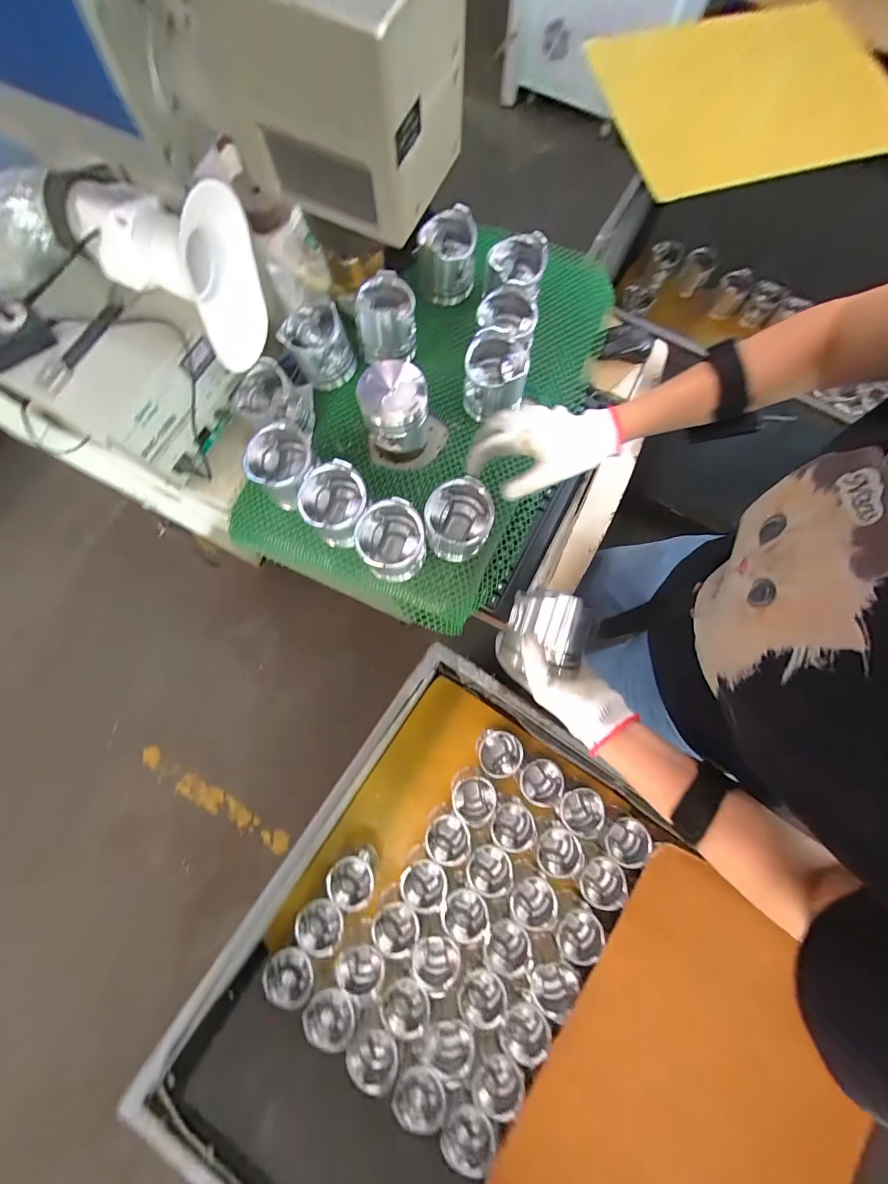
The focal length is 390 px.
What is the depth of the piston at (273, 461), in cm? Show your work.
Edges: (283, 421), (283, 509)
Real size ≈ 12.7 cm
Size in pixels = 509 - 421 = 88 px
Depth = focal length · real size / size in pixels = 390 · 12.7 / 88 = 56.3 cm
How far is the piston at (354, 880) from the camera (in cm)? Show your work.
Edges: (357, 848), (357, 912)
Real size ≈ 13.0 cm
Size in pixels = 912 - 848 = 64 px
Depth = focal length · real size / size in pixels = 390 · 13.0 / 64 = 79.2 cm
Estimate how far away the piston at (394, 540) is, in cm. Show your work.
Edges: (393, 497), (393, 583)
Real size ≈ 11.9 cm
Size in pixels = 583 - 497 = 86 px
Depth = focal length · real size / size in pixels = 390 · 11.9 / 86 = 54.0 cm
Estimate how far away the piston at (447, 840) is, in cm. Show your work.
Edges: (448, 812), (448, 867)
Real size ≈ 11.3 cm
Size in pixels = 867 - 812 = 55 px
Depth = focal length · real size / size in pixels = 390 · 11.3 / 55 = 80.1 cm
